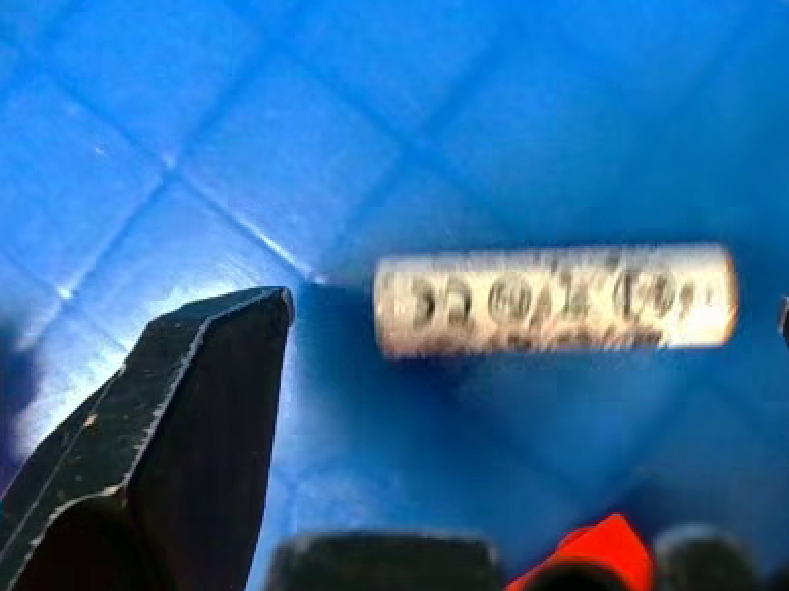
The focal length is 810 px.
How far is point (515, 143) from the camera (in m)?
0.11
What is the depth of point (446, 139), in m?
0.11
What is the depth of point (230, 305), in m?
0.09
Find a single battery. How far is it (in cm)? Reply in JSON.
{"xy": [554, 301], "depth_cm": 10.2}
